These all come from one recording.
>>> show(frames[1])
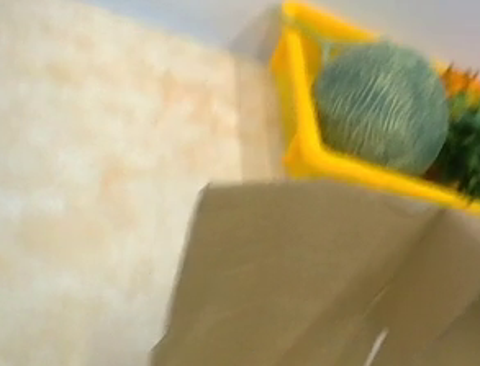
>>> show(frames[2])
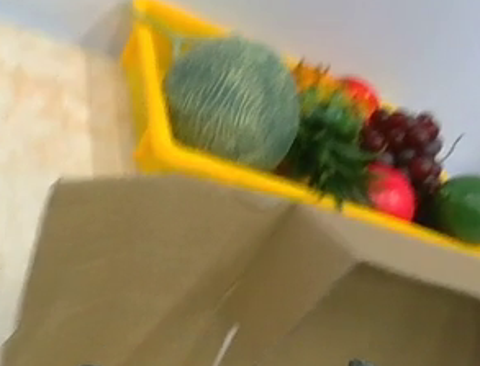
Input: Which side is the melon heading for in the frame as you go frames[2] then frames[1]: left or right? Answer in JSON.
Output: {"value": "right"}
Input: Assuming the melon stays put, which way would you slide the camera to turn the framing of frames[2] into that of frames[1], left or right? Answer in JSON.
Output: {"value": "left"}
